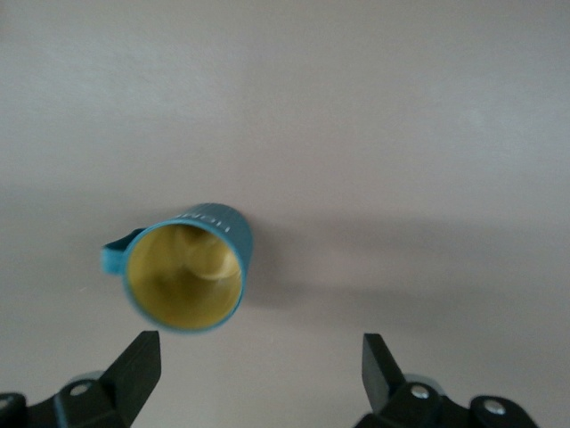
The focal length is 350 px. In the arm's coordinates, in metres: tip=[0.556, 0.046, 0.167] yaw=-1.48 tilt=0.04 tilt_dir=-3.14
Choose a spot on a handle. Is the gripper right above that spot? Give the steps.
Handle: at (113, 251)
Spot straight below the gripper: (274, 251)
Gap right in the image ≈ -0.115 m
Gap up in the image ≈ 0.020 m
Image right, in the arm's axes = (cos(yaw), sin(yaw)) = (cos(-1.48), sin(-1.48)) = (0.091, -0.996)
Image up, in the arm's axes = (-sin(yaw), cos(yaw)) = (0.996, 0.091)
Move = gap right · image right + gap up · image up = -0.115 · (0.091, -0.996) + 0.020 · (0.996, 0.091) = (0.009, 0.116) m
Goal = tip + move = (0.556, 0.046) + (0.009, 0.116) = (0.565, 0.162) m
Length of the move = √(0.009² + 0.116²) = 0.116 m
Lined up (within 0.02 m)? 0.116 ≥ 0.02, so no
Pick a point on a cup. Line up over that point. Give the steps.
Cup: at (183, 267)
Spot straight below the gripper: (274, 251)
Gap right in the image ≈ -0.087 m
Gap up in the image ≈ -0.013 m
Image right, in the arm's axes = (cos(yaw), sin(yaw)) = (cos(-1.48), sin(-1.48)) = (0.091, -0.996)
Image up, in the arm's axes = (-sin(yaw), cos(yaw)) = (0.996, 0.091)
Move = gap right · image right + gap up · image up = -0.087 · (0.091, -0.996) + (-0.013) · (0.996, 0.091) = (-0.021, 0.085) m
Goal = tip + move = (0.556, 0.046) + (-0.021, 0.085) = (0.535, 0.131) m
Length of the move = √((-0.021)² + 0.085²) = 0.088 m
Lined up to begin with (within 0.02 m)? 0.088 ≥ 0.02, so no
